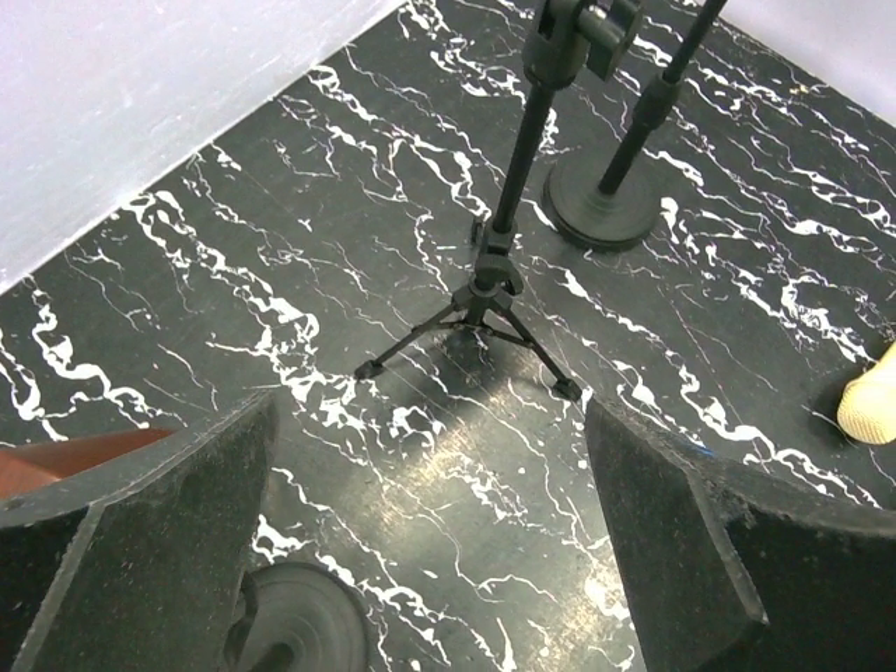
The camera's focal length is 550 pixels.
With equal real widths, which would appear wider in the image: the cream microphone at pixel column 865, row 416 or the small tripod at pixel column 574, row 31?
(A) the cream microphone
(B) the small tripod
B
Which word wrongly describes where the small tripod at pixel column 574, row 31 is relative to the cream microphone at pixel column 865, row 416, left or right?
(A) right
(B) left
A
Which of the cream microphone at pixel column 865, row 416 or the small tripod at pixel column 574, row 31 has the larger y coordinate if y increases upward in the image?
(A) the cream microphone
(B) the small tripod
B
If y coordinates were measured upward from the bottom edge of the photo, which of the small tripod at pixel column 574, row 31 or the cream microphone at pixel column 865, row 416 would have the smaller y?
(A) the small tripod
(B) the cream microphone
B
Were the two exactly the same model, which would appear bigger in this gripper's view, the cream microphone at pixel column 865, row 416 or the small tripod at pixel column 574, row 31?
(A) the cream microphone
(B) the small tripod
B
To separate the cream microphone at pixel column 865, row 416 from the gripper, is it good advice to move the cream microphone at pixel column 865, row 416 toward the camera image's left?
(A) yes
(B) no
B
